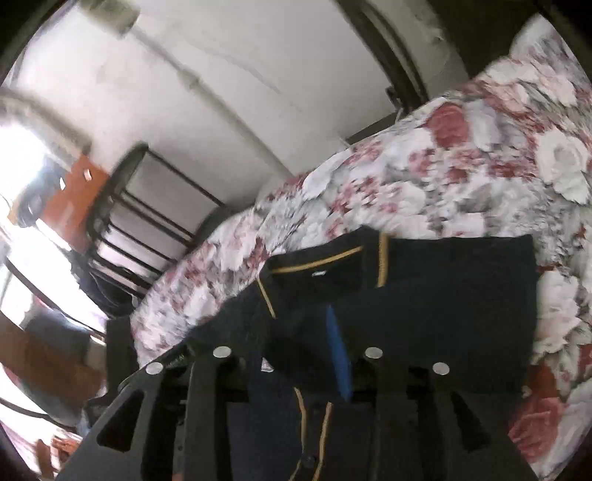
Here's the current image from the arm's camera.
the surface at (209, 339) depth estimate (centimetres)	32
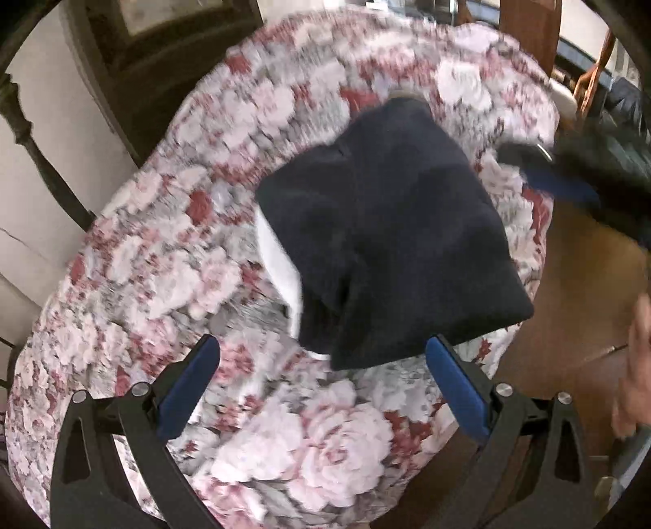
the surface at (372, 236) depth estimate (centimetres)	17
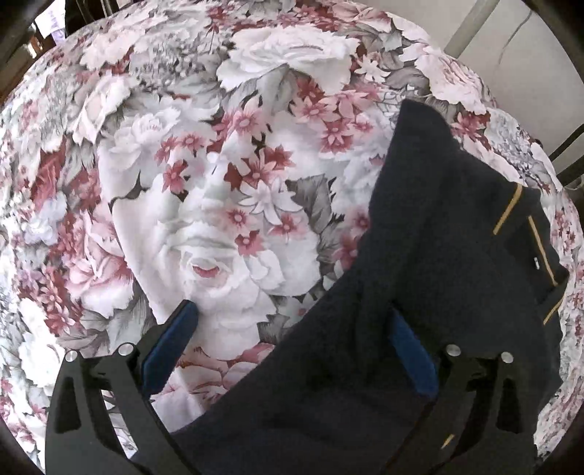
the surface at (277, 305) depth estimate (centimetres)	11
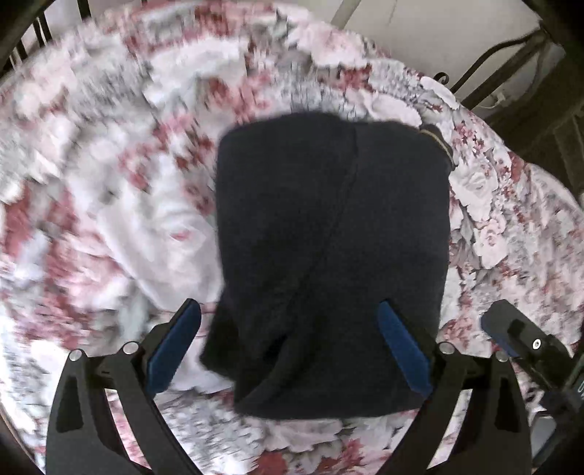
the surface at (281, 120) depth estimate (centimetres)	14
